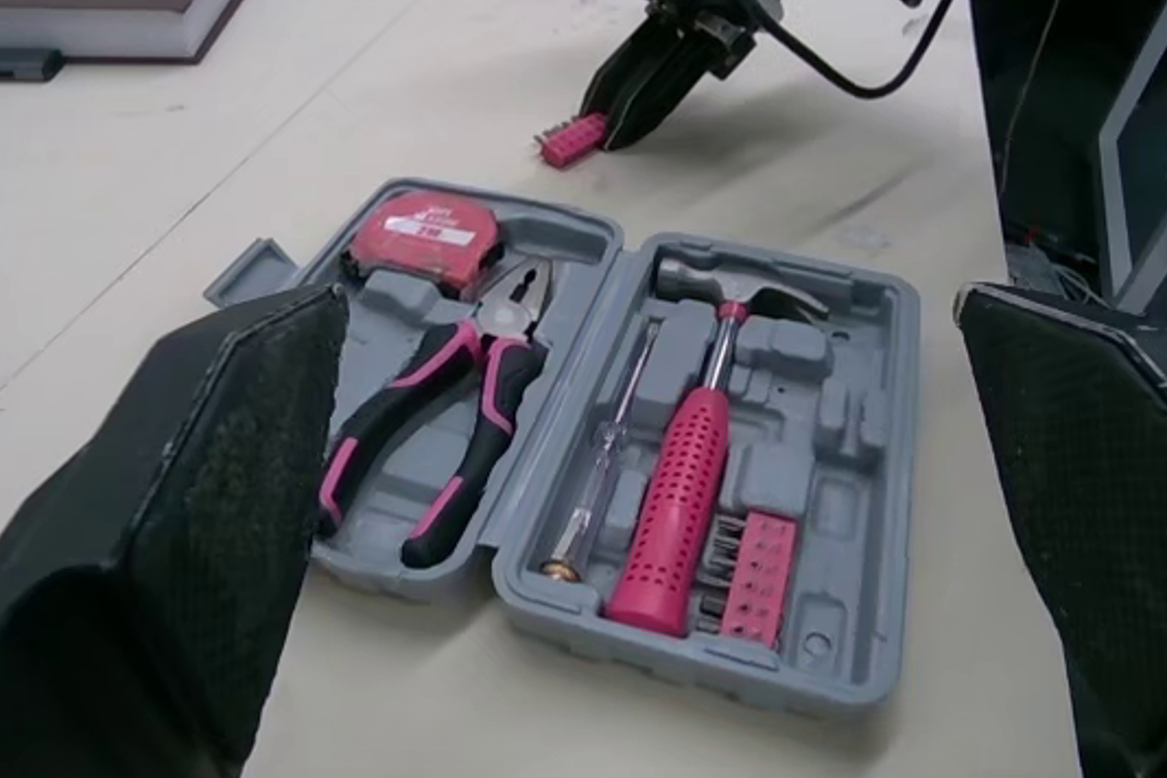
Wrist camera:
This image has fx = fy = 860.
Query: Give me the width of the hammer handle, please. Measure in cm.
Result: 2.2cm
Query: Report the depth value at the hammer handle. Measure in cm.
Result: 27.2cm
Query: Find the distance between the screwdriver at pixel (x=569, y=558) and the grey plastic tool case at pixel (x=820, y=392). Measure in cm.
Result: 12.8cm
